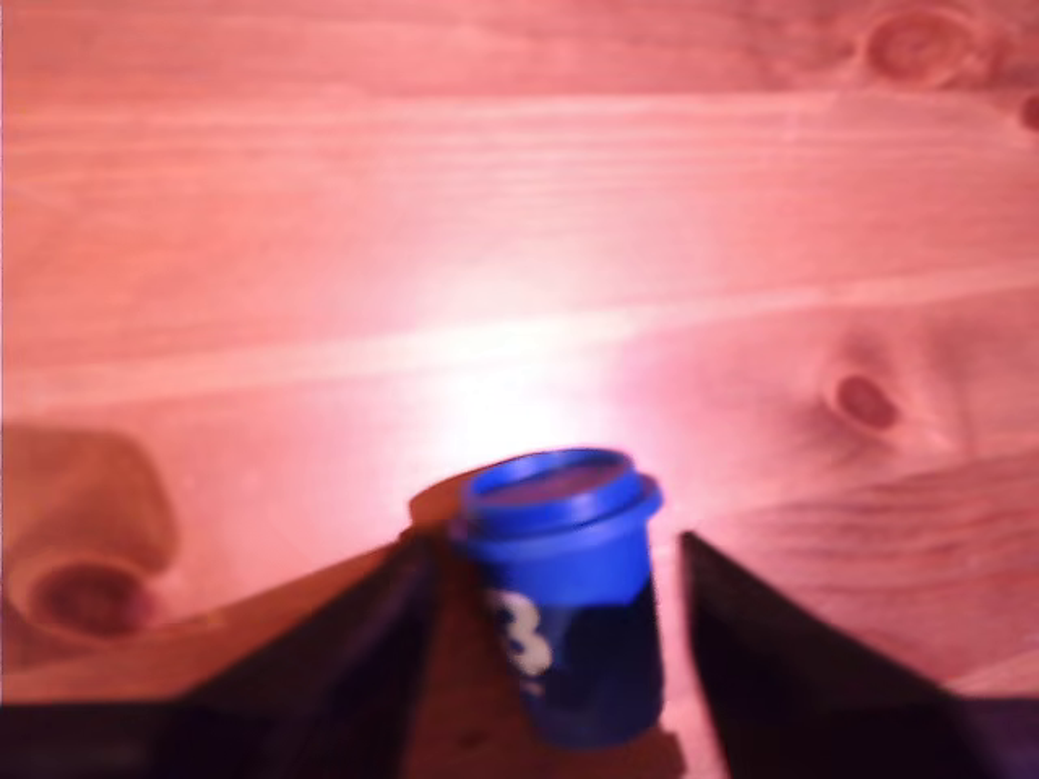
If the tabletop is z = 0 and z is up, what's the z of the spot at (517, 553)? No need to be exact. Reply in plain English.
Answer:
It's 1 inch up.
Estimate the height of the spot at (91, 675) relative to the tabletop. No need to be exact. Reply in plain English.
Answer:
It's 0 inches up.
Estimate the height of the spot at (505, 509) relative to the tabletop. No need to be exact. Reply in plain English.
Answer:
Its height is 1 inch.
